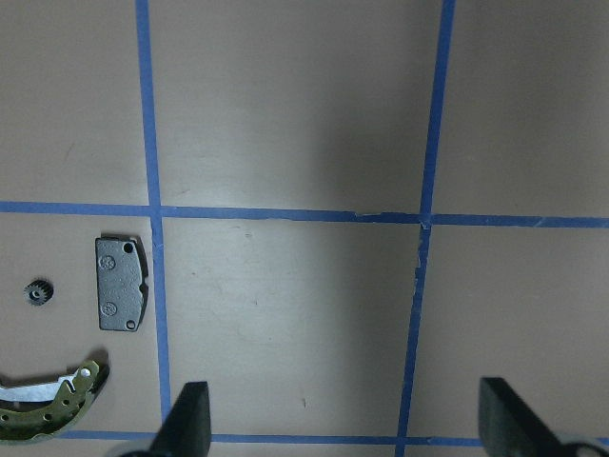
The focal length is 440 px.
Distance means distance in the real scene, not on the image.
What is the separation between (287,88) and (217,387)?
0.963ft

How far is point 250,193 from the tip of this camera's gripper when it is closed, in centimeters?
25.1

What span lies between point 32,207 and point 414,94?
1.125 feet

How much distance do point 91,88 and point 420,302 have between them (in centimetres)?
34.2

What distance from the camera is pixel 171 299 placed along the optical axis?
0.412m

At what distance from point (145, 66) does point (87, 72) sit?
1.88 inches

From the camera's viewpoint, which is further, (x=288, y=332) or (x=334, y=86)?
(x=288, y=332)

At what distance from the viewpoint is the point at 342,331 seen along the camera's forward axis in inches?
16.71

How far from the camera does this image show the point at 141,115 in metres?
0.367

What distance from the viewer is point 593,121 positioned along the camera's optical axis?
37.4 centimetres

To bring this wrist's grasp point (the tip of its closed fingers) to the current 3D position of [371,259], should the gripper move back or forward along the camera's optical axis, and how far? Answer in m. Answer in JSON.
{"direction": "forward", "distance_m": 0.244}

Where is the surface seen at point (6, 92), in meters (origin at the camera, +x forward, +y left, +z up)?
(0.361, 0.247, 0.113)

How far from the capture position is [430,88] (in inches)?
14.36

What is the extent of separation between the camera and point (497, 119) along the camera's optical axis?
37.2 cm

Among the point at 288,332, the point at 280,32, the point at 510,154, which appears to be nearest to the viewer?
the point at 280,32

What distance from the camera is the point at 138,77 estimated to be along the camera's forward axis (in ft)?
1.178

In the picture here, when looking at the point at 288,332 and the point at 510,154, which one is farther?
the point at 288,332

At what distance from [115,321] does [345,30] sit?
0.324 metres

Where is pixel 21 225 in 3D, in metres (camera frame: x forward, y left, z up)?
(0.391, 0.254, 0.005)

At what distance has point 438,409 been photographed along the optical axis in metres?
0.450

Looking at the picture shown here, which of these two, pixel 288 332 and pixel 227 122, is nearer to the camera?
pixel 227 122

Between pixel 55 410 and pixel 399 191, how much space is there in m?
0.385

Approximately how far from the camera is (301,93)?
364mm

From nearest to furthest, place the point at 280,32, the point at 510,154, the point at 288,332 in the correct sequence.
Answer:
1. the point at 280,32
2. the point at 510,154
3. the point at 288,332

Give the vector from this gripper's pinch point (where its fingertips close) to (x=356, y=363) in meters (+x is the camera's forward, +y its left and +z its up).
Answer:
(0.274, -0.036, -0.073)

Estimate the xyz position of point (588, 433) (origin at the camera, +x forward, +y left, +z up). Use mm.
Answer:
(461, -296, -214)

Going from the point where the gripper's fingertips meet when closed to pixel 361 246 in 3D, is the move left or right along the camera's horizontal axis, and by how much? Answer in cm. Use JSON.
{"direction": "right", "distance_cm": 3.7}
